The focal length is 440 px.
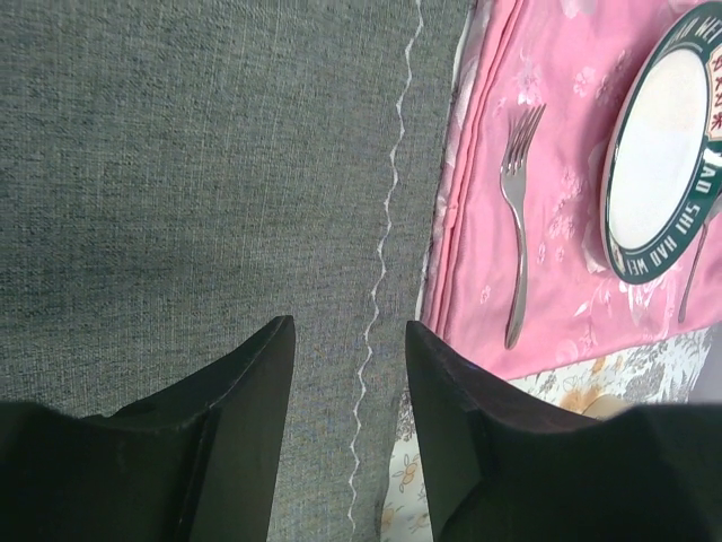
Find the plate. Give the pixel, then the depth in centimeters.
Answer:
[666, 136], 33.5 centimeters

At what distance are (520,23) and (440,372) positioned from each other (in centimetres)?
19.1

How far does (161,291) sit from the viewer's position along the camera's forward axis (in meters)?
0.167

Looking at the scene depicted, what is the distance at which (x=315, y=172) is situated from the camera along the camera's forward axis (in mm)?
187

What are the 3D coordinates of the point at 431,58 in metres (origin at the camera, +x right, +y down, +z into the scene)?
(0.036, -0.099, 0.200)

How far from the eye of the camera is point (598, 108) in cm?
28.2

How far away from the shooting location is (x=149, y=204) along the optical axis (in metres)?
0.155

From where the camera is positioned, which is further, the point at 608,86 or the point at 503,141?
the point at 608,86

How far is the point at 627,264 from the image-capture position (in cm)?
34.6

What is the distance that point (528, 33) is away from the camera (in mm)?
218

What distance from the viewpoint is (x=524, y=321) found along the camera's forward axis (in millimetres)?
310

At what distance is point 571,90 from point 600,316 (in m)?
0.198

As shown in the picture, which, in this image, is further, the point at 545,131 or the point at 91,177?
the point at 545,131

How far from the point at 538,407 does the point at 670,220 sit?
0.397 m

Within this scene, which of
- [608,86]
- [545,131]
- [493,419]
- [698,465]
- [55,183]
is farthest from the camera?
[608,86]

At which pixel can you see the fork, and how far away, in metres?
(519, 215), 0.266 metres

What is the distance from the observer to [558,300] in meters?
0.329

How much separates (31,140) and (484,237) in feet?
0.684

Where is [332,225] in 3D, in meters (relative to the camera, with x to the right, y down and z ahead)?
(-0.009, -0.022, 0.201)
